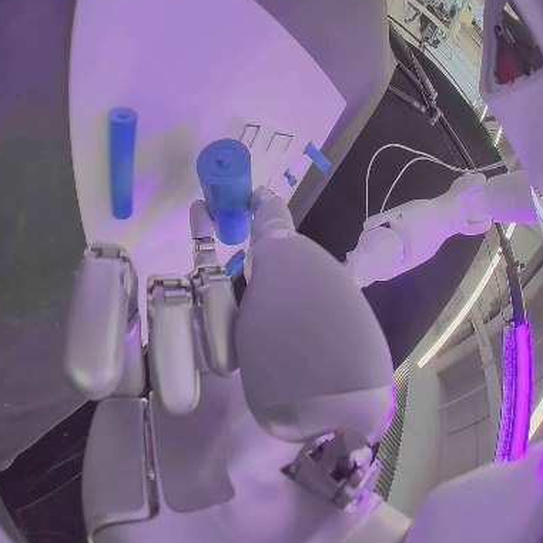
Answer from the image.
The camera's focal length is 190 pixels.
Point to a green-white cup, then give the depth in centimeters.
No green-white cup in view, so I can't say.
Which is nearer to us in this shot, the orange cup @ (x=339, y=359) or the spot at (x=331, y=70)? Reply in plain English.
There isn't an orange cup in this view.
depth from camera for the slimmer rod @ (x=121, y=161)
Measure in centimeters. Roughly is fine. Reply in plain English.
About 7 cm.
